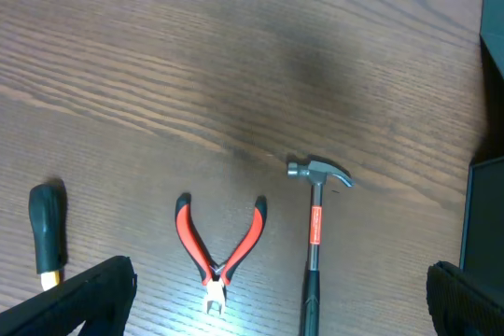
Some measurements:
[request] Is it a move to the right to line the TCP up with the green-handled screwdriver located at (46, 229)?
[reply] No
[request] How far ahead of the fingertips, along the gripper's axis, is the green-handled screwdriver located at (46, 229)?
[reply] 13.9 cm
